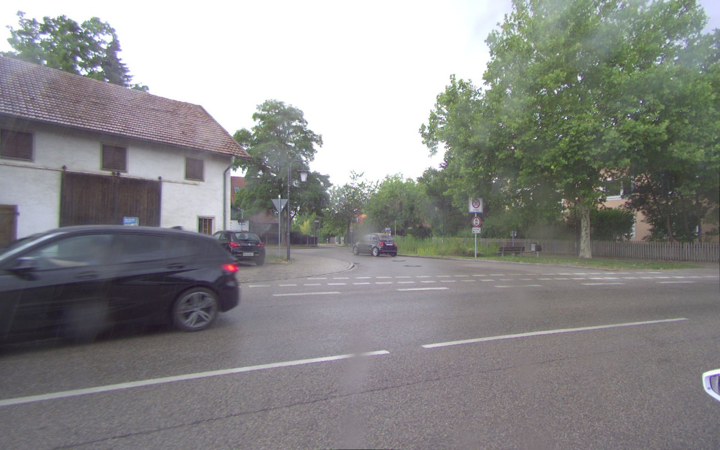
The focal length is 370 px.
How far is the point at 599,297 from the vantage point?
8.29 meters

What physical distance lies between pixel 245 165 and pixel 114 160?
22.0 meters

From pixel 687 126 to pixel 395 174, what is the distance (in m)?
41.1

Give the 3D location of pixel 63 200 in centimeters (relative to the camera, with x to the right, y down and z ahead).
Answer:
(-1173, -103, 1445)

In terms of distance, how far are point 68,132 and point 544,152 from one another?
63.8 ft

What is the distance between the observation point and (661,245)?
2043 centimetres

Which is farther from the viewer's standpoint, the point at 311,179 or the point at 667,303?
the point at 311,179

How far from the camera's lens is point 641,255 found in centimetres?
2110

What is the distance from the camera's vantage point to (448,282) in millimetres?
10117

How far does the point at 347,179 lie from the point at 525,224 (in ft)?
74.6

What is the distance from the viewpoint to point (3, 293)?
3.92 m

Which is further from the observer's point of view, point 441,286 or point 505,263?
point 505,263

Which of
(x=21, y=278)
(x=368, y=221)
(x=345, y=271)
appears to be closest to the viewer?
(x=21, y=278)

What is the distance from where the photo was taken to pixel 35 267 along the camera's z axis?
4.12 meters

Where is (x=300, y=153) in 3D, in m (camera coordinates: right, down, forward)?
(-7.32, -8.42, 43.51)

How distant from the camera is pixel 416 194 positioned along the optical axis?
5251 cm

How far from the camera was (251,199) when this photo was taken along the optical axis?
37.9 m

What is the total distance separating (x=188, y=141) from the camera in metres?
17.3

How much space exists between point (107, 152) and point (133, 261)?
13703 millimetres

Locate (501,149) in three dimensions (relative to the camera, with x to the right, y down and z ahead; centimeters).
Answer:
(631, -343, 1682)

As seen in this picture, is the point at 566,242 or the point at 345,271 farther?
the point at 566,242

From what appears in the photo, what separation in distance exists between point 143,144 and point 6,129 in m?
4.44

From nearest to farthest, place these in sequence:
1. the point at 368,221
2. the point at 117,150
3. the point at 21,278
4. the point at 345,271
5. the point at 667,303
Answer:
the point at 21,278 → the point at 667,303 → the point at 345,271 → the point at 117,150 → the point at 368,221
